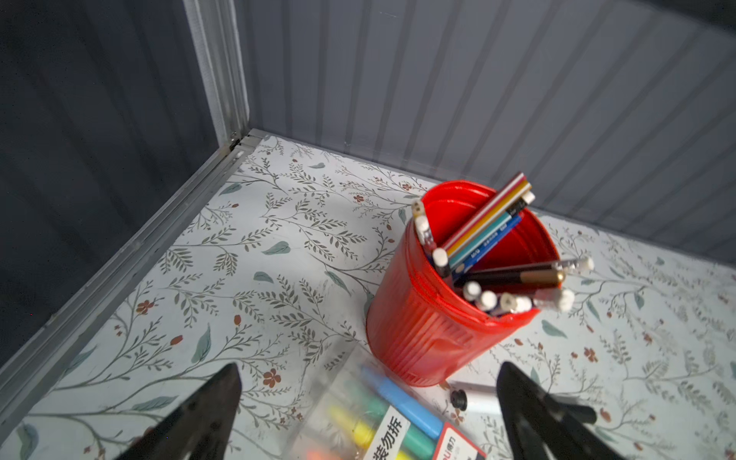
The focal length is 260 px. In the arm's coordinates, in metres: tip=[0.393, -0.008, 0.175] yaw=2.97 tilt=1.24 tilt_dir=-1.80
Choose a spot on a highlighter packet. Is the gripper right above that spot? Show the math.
Highlighter packet: pixel (382, 418)
Where the gripper would land: (333, 441)
Error right in the picture ≈ 0.039 m
Error up in the picture ≈ 0.015 m
Picture right, in the arm's axes = (cos(yaw), sin(yaw)) = (cos(2.97), sin(2.97)) = (-0.985, 0.171)
Picture up, in the arm's axes = (-sin(yaw), cos(yaw)) = (-0.171, -0.985)
Move = error right · picture right + error up · picture up = 0.039 · (-0.985, 0.171) + 0.015 · (-0.171, -0.985) = (-0.041, -0.008) m
Target = tip + move = (0.393, -0.008) + (-0.041, -0.008) = (0.352, -0.016) m
Length of the move = √((-0.041)² + (-0.008)²) = 0.042 m
Lined up (within 0.02 m)? 0.042 ≥ 0.02, so no
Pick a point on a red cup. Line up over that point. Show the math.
Red cup: pixel (437, 319)
Where the gripper would land: (333, 441)
Error right in the picture ≈ 0.054 m
Error up in the picture ≈ 0.047 m
Picture right, in the arm's axes = (cos(yaw), sin(yaw)) = (cos(2.97), sin(2.97)) = (-0.985, 0.171)
Picture up, in the arm's axes = (-sin(yaw), cos(yaw)) = (-0.171, -0.985)
Move = error right · picture right + error up · picture up = 0.054 · (-0.985, 0.171) + 0.047 · (-0.171, -0.985) = (-0.061, -0.037) m
Target = tip + move = (0.393, -0.008) + (-0.061, -0.037) = (0.332, -0.045) m
Length of the move = √((-0.061)² + (-0.037)²) = 0.071 m
Already lined up (within 0.02 m)? 0.071 ≥ 0.02, so no
